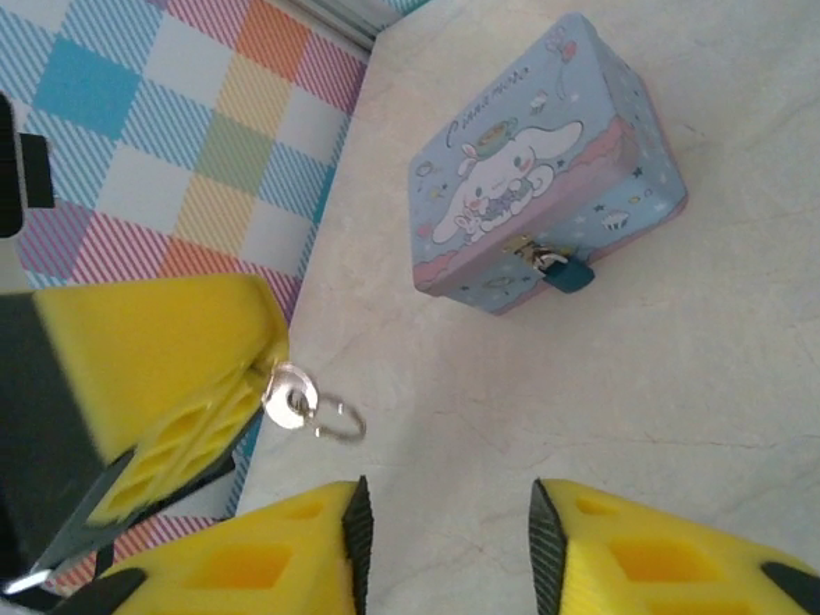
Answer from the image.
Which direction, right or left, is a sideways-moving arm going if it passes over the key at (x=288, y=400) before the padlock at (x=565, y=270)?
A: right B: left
A: right
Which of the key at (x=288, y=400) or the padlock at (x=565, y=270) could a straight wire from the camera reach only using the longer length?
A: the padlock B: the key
A: the padlock
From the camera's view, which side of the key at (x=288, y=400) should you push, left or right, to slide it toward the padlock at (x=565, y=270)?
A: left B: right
A: left
